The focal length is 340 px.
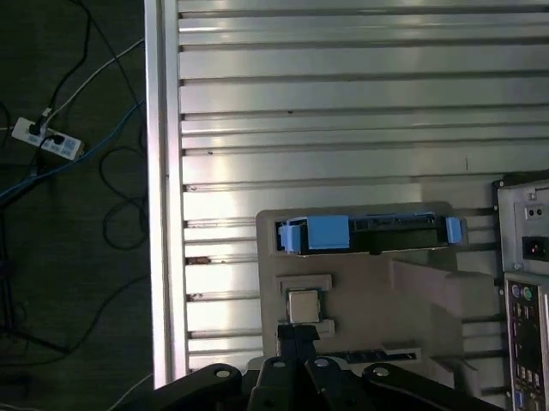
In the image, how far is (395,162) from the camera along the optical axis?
0.384 meters

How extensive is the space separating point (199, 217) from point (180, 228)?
2.4 centimetres

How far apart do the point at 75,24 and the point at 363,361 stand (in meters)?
1.481

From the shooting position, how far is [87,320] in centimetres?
117.1

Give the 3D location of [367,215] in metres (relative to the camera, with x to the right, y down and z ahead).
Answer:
(0.102, 0.006, 0.367)

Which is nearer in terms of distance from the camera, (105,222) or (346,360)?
(346,360)

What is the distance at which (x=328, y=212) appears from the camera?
375 millimetres

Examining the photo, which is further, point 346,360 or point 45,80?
point 45,80

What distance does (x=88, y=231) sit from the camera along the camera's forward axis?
46.89 inches

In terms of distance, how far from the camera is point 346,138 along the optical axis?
0.384m

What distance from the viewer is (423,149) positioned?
1.266 ft

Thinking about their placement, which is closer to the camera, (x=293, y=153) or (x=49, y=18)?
(x=293, y=153)

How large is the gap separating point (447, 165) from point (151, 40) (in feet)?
1.195

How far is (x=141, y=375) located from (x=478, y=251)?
117.1 cm

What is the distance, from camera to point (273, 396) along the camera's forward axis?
0.297ft

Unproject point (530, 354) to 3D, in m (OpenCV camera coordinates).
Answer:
(0.257, 0.145, 0.336)

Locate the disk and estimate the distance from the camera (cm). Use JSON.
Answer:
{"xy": [368, 230], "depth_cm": 22.1}

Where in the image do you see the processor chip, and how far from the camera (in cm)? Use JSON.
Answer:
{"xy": [302, 305], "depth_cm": 35.0}

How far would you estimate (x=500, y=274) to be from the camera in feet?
1.243
